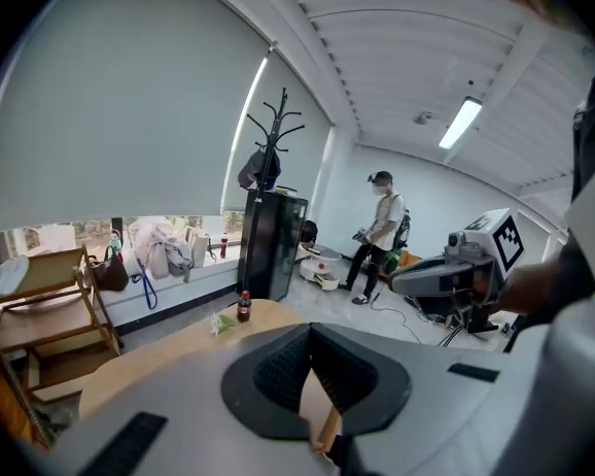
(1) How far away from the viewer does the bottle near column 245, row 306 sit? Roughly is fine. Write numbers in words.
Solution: Sixty-four centimetres.
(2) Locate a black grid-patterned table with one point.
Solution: Not in this picture.
